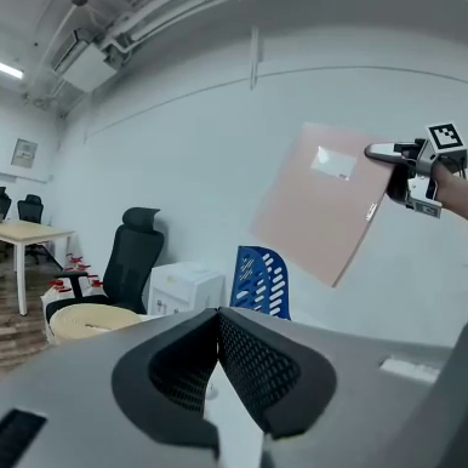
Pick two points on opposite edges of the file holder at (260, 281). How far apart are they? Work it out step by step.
Actual span ~ 14.3 cm
Edge pixels: (234, 277), (288, 285)
Span in the image = sqrt((288 - 234)**2 + (285 - 277)**2) = 55 px
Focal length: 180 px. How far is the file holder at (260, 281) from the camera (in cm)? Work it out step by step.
Depth = focal length * actual span / span in the image = 180 * 14.3 / 55 = 46.8 cm
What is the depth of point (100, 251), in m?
1.802
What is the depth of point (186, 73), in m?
1.474
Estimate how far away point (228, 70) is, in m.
1.224
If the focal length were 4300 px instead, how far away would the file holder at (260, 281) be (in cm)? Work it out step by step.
Depth = focal length * actual span / span in the image = 4300 * 14.3 / 55 = 1118.0 cm
